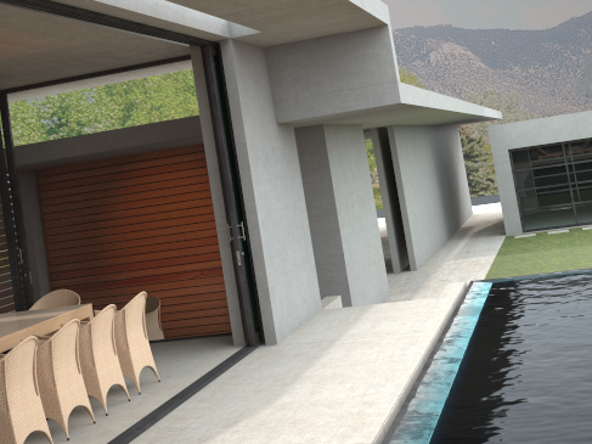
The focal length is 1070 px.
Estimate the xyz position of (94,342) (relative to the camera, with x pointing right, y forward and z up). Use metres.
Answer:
(-1.68, 9.02, -1.00)

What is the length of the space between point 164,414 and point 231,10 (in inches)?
138

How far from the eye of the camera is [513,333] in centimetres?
1036

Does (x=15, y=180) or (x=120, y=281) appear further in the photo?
(x=120, y=281)

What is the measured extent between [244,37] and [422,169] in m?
14.9

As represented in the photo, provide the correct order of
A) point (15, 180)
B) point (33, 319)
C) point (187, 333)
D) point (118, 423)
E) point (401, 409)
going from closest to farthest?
point (401, 409)
point (118, 423)
point (33, 319)
point (15, 180)
point (187, 333)

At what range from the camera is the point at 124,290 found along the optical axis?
16.7m

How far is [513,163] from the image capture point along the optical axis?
2783cm

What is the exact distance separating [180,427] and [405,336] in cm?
333

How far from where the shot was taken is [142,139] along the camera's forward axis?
1322 centimetres

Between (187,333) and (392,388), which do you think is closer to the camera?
(392,388)

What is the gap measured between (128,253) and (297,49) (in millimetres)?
5409

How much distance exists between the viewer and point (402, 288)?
19.7 metres

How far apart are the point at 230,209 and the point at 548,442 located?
210 inches

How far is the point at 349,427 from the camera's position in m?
7.66

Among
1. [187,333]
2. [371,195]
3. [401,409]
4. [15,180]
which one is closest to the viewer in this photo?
[401,409]

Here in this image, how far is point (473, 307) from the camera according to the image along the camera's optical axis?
1232cm

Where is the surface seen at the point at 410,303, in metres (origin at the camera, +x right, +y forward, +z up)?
(1.34, 13.23, -0.94)

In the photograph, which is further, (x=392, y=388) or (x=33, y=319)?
(x=33, y=319)

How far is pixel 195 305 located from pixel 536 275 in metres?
5.14

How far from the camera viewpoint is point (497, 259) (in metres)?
22.5

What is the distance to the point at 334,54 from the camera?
496 inches

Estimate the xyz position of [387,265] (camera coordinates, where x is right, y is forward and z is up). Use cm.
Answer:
(198, 2432, -93)
